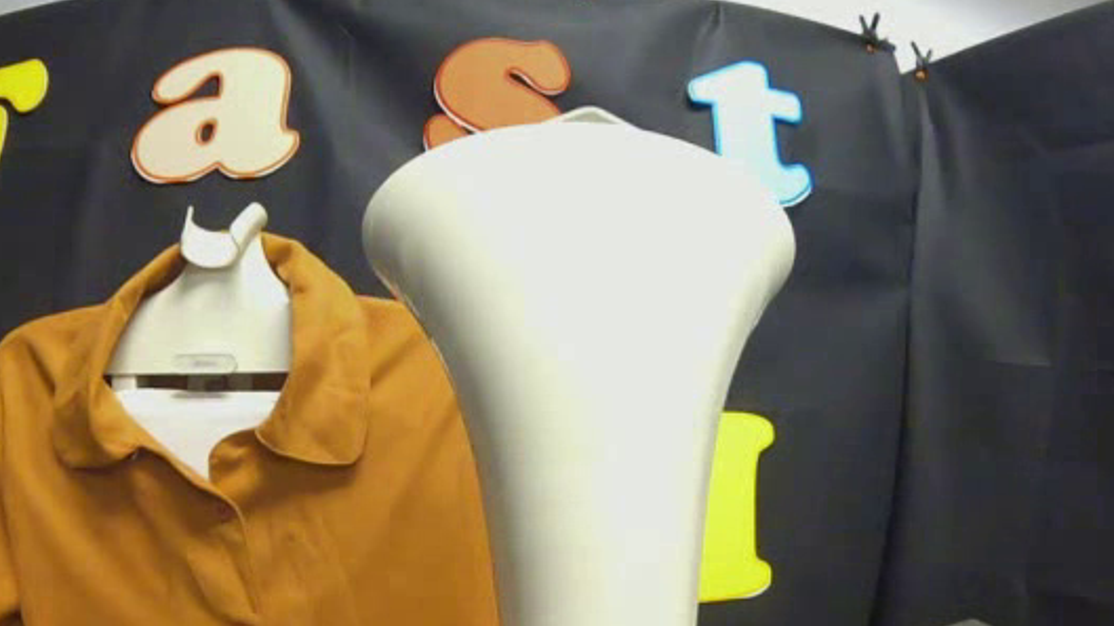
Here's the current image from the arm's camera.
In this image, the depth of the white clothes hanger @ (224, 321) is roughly 419 millimetres.
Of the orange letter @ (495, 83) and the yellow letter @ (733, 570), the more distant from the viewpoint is the yellow letter.
